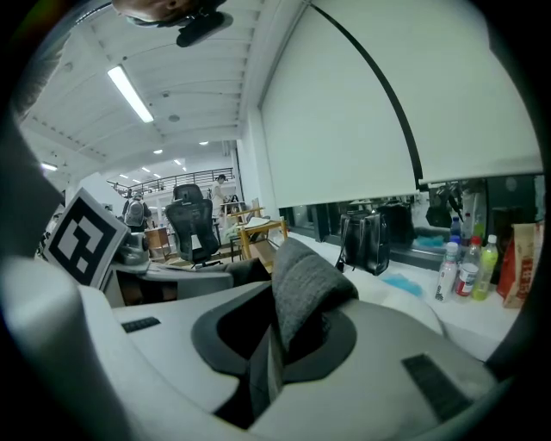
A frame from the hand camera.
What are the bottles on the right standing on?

A white ledge by the window

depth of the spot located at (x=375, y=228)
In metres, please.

Its depth is about 0.503 m.

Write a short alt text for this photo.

Fisheye view from a gripper in a bright indoor workspace, with bottles and a black bag on a ledge beneath pale window blinds.

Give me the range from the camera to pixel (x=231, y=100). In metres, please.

That's 1.854 m.

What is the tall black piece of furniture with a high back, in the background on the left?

An office chair

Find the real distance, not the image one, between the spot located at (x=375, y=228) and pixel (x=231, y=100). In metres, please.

That's roughly 2.915 m.

